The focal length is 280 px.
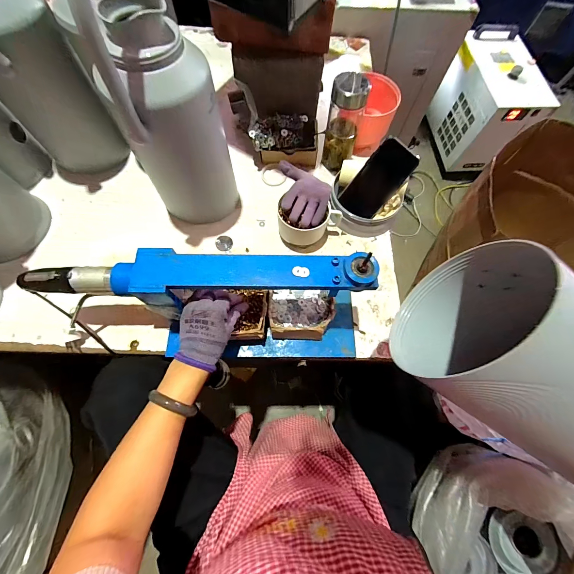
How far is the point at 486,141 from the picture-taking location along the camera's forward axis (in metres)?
1.353

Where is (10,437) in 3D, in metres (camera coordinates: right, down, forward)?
(-0.529, 0.287, 0.555)

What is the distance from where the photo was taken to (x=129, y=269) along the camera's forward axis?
406 mm

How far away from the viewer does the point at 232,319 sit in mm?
452

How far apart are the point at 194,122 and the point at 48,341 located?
47.8cm

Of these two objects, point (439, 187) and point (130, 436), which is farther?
point (439, 187)

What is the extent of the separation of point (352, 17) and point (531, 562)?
1560 millimetres

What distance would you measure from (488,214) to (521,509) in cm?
70.9

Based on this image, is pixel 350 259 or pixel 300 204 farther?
pixel 300 204

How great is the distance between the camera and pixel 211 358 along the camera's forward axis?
0.415m

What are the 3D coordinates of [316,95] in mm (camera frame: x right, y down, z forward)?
(68, -442, 631)

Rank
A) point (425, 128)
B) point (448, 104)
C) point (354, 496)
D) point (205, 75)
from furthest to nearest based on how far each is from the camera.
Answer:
point (425, 128), point (448, 104), point (354, 496), point (205, 75)

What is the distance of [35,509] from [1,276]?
444mm

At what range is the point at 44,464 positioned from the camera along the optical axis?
0.579 metres

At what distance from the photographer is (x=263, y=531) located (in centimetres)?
29.2

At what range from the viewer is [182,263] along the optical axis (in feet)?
1.346

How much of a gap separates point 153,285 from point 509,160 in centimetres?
141.2

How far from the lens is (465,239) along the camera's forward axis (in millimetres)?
889

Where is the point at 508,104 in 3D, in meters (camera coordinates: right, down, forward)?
(0.982, -0.811, 1.197)

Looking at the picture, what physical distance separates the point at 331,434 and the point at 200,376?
0.398 metres

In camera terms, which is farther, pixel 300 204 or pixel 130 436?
pixel 300 204

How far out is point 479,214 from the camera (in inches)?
33.17

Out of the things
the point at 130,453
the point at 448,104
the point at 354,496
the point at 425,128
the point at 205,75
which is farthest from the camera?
the point at 425,128
